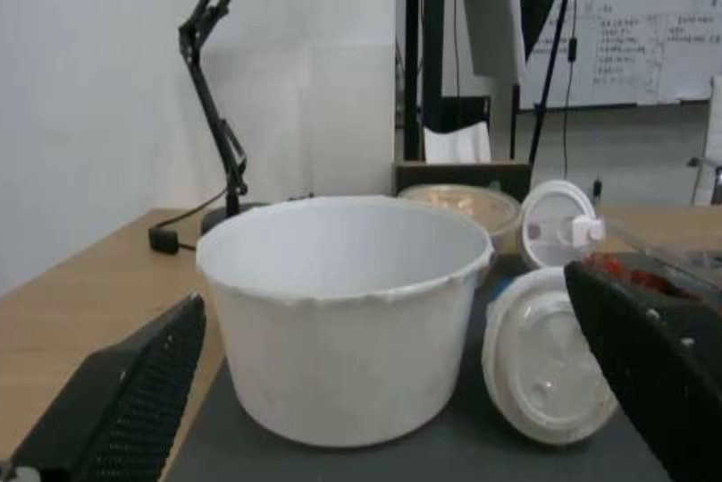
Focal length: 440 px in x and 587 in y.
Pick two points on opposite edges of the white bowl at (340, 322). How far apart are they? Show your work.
Actual size ≈ 16.5 cm
Opposite edges: (219, 325), (467, 319)
Size in the image = √((467 - 219)² + (325 - 319)²) = 248 px
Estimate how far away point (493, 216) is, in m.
0.57
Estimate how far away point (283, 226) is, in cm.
43.1
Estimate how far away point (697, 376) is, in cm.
7.7
